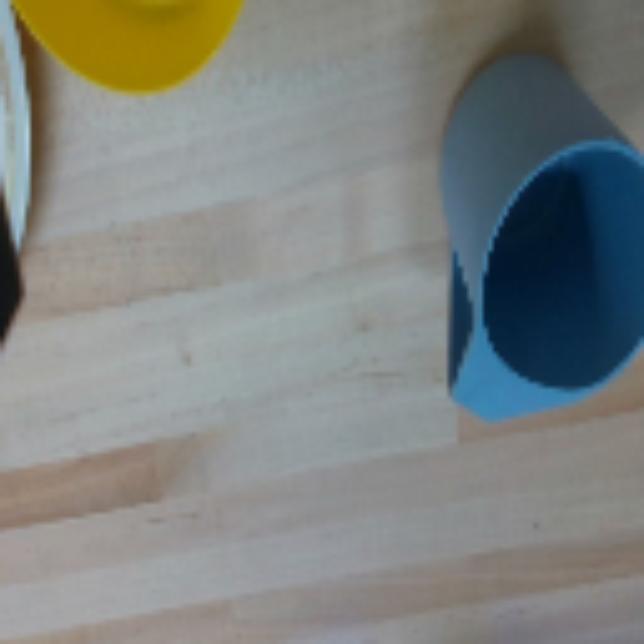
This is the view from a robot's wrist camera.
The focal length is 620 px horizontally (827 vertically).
Give the depth of the spot at [98, 289] relative to the camera. I need it in meters.
=> 0.350 m
Find the distance between the spot at [490, 279] and the spot at [571, 163]. I need it in meters.
=> 0.061 m
Could you estimate how far the spot at [571, 163] is from the camera (meters)?
=> 0.321 m
need distance the spot at [626, 193] to the spot at [566, 77]
I need it in meters.
=> 0.052 m
Depth check: is the spot at [238, 244] in front of the spot at [566, 77] from the camera's point of view?
=> No
If I'm looking through this camera, how far away is the spot at [626, 193] (meters)?
=> 0.270 m
How much distance separates the camera from the spot at [37, 399] (meters)?
=> 0.374 m
From the camera, how far is the spot at [490, 279] (meters)?
=> 0.316 m
